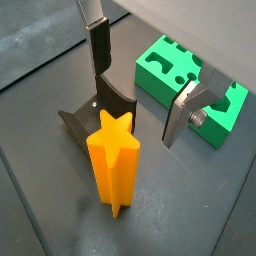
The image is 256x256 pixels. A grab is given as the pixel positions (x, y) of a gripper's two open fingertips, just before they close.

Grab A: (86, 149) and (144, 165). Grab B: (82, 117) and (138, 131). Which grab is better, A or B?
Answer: A

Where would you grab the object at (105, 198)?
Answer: [[81, 160], [145, 153]]

